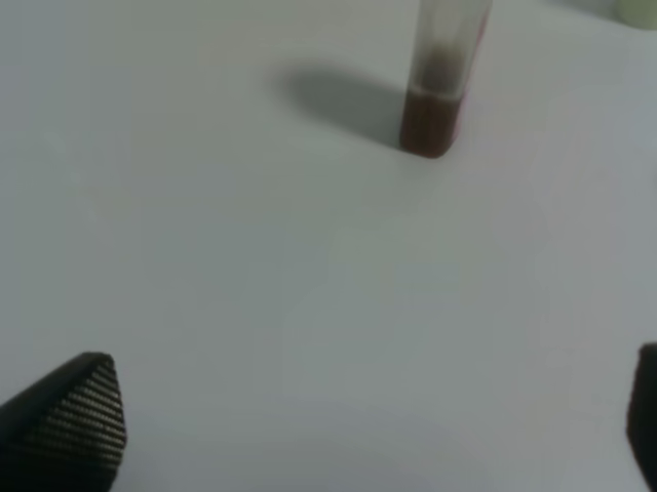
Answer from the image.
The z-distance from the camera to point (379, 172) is 0.427 m.
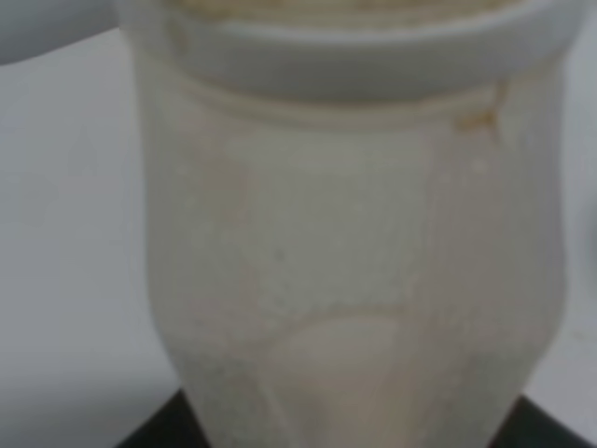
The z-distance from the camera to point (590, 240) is 0.172 m.
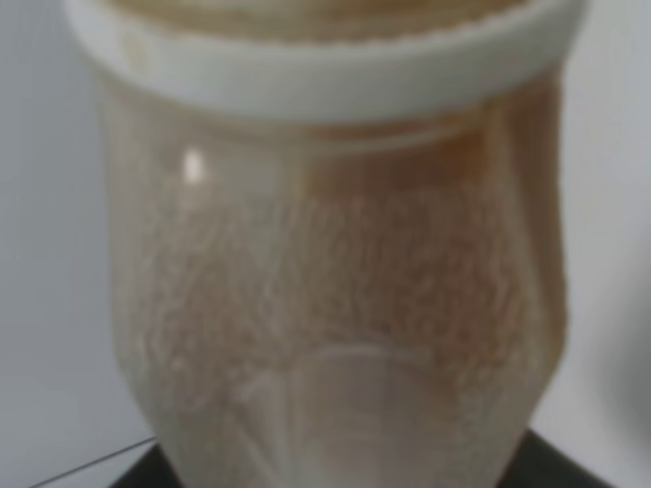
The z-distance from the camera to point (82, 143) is 0.314 m.
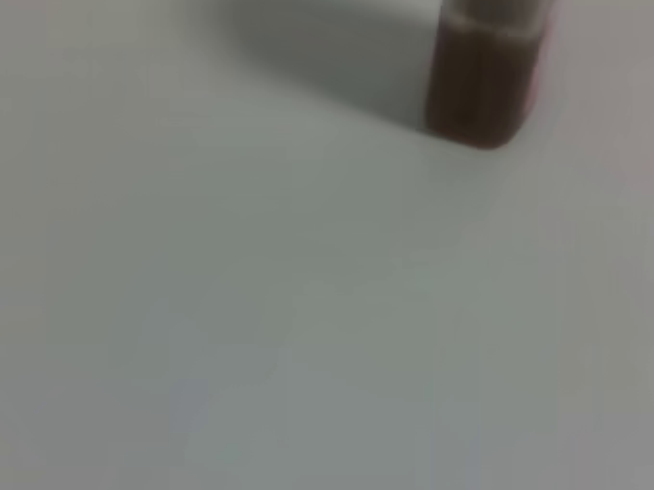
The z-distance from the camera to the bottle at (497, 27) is 0.398 m.
